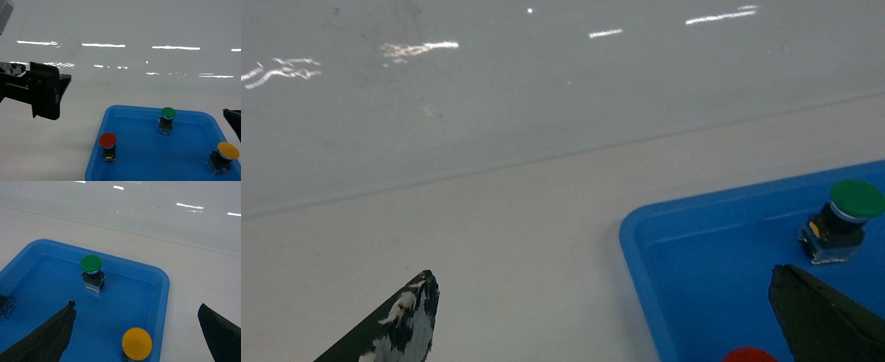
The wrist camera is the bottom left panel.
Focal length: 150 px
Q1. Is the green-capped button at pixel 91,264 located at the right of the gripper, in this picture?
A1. No.

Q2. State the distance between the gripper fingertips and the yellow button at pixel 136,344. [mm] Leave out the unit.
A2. 117

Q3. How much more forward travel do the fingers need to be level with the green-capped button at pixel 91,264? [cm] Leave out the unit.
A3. 16.6

